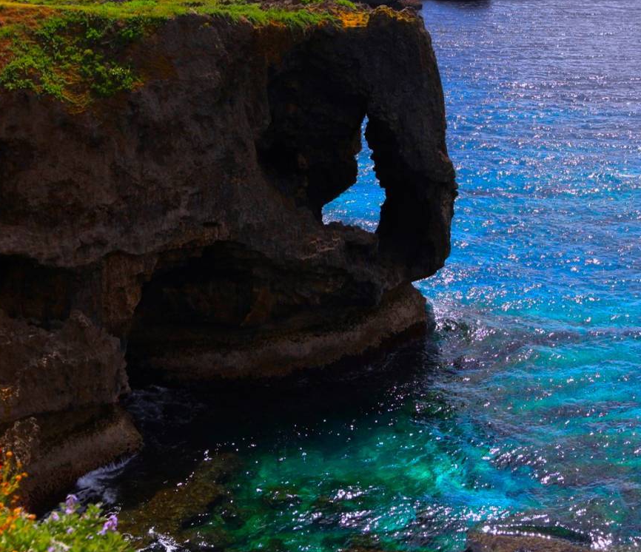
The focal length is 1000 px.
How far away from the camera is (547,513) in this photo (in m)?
21.6

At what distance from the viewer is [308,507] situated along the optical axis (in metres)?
22.1

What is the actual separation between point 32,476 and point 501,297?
16820mm

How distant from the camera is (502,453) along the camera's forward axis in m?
24.2

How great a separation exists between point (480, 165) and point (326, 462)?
26113 millimetres

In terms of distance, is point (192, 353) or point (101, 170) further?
point (192, 353)

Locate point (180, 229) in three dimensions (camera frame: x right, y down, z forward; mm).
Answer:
(-3331, -1134, 24034)

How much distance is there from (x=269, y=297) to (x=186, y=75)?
6.86 metres

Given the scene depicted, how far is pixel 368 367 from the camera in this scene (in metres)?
28.8

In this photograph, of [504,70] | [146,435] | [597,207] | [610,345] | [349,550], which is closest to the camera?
[349,550]

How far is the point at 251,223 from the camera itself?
83.0ft

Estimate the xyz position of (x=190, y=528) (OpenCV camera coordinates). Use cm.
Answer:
(-267, 520, 2123)

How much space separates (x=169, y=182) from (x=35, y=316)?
4291mm

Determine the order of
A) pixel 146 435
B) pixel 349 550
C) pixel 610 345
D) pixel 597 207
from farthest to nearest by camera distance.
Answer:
pixel 597 207
pixel 610 345
pixel 146 435
pixel 349 550

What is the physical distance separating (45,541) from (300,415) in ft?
48.0

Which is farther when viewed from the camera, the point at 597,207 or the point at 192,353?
the point at 597,207

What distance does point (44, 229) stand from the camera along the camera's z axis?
22004 millimetres

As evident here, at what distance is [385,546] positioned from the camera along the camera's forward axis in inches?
816

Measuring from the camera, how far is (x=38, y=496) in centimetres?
2205

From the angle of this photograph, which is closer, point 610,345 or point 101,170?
point 101,170

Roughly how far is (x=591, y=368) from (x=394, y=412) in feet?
19.9

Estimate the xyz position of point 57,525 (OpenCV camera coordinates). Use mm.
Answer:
(-3199, 3027, 12570)

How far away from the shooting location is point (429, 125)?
93.2 ft
